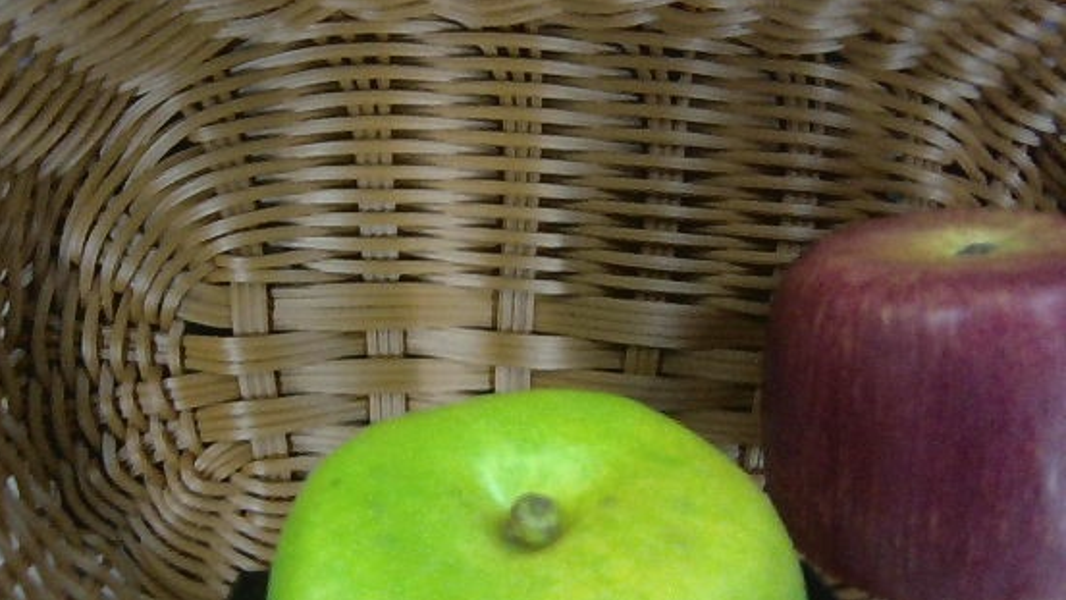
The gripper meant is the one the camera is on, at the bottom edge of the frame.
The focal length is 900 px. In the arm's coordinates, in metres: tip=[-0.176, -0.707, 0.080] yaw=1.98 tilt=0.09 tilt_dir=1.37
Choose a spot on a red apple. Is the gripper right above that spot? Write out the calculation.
Red apple: pixel (914, 394)
Spot straight below the gripper: (484, 471)
Gap right in the image: about 0.077 m
Gap up in the image: about 0.031 m
Image right, in the arm's axes = (cos(yaw), sin(yaw)) = (cos(1.98), sin(1.98)) = (-0.398, 0.917)
Image up, in the arm's axes = (-sin(yaw), cos(yaw)) = (-0.917, -0.398)
Move = gap right * image right + gap up * image up = 0.077 * (-0.398, 0.917) + 0.031 * (-0.917, -0.398) = (-0.059, 0.058) m
New position = tip + move = (-0.176, -0.707) + (-0.059, 0.058) = (-0.235, -0.649) m
Length of the move = sqrt((-0.059)^2 + 0.058^2) = 0.083 m
Lined up (within 0.02 m)? 0.083 >= 0.02, so no
